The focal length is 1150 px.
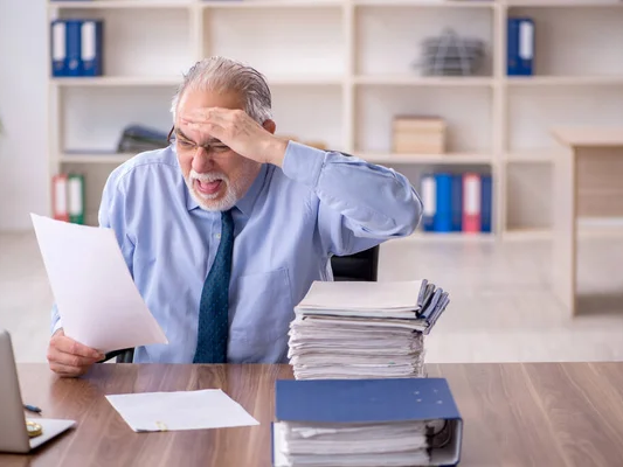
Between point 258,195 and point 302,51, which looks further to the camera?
point 302,51

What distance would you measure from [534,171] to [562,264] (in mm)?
1960

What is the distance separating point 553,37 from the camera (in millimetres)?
6744

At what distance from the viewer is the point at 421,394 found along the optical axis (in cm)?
164

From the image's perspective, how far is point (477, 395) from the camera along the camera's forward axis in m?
1.92

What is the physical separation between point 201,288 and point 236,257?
0.09m

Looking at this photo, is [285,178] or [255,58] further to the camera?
[255,58]

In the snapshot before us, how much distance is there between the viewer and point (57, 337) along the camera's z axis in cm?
202

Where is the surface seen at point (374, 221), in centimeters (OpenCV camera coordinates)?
(12, -2, 216)

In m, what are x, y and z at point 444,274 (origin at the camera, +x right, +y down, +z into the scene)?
(0.65, 0.20, 5.59)

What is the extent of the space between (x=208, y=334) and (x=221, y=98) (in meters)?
0.45

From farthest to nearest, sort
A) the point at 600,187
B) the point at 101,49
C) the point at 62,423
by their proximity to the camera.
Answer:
the point at 101,49
the point at 600,187
the point at 62,423

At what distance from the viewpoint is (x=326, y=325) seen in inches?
70.7

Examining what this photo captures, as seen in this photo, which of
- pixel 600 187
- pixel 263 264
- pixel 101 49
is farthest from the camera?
pixel 101 49

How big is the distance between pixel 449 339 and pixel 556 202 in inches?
40.7

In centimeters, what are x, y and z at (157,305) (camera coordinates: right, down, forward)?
(-31, 14, 228)

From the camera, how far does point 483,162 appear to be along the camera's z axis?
677 centimetres

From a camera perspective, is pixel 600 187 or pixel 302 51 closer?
pixel 600 187

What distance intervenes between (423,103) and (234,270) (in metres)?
4.73

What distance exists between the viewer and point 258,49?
6810mm

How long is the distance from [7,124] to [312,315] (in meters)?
5.36

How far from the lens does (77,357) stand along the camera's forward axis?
199 centimetres

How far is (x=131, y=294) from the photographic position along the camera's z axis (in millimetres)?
1886
